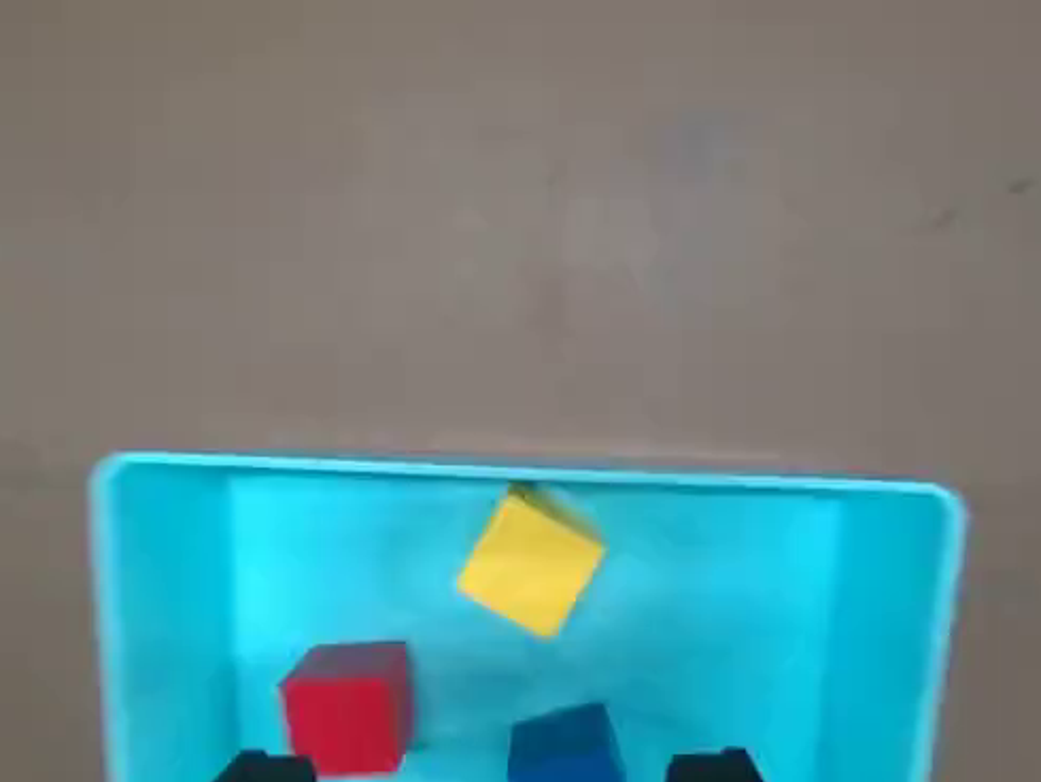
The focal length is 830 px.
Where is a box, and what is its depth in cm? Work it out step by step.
Position in the image: (160, 460)
Edge pixels: (104, 727), (932, 753)
Span in the image = √((932 − 104)² + (753 − 727)²) = 828 px
Actual span ≈ 31.9 cm
Depth = focal length × actual span ÷ span in the image = 830 × 31.9 ÷ 828 = 32.0 cm
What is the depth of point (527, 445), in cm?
38.7
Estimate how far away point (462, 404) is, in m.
0.384
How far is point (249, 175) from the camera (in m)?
0.367
